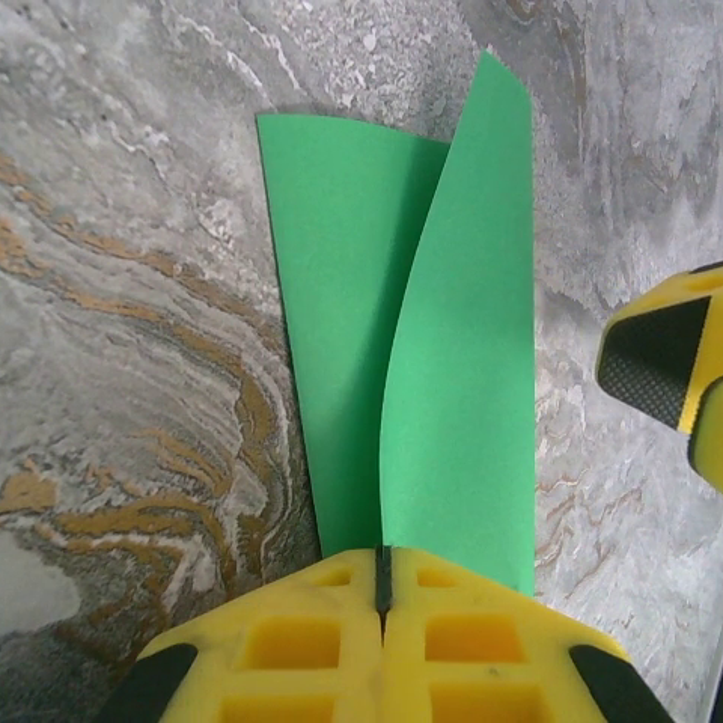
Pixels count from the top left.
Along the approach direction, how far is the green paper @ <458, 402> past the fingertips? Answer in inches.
Along the tool axis, the green paper @ <458, 402> sits beyond the tool tip by 1.0 in.

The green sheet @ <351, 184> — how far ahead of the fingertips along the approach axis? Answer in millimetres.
The forward offset of the green sheet @ <351, 184> from the gripper's fingertips along the tool axis is 30 mm.

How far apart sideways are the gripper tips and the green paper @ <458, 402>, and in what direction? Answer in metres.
The side-to-side move that centers the gripper on the green paper @ <458, 402> is 0.014 m to the right.

